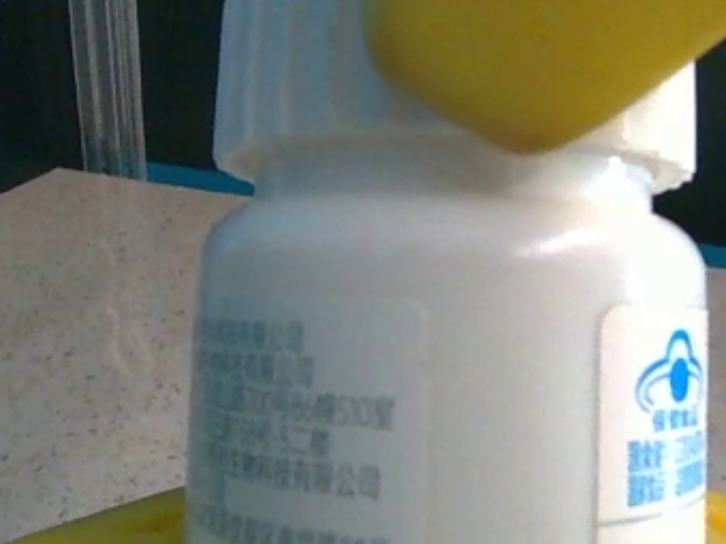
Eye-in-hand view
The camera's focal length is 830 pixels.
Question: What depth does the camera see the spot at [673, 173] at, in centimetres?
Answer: 6.5 cm.

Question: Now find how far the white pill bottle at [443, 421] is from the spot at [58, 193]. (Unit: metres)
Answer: 0.642 m.

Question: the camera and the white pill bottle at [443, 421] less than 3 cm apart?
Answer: Nope.

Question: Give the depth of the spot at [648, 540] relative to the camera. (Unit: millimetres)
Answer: 55 mm.

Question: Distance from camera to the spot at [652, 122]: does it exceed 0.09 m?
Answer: Nope.

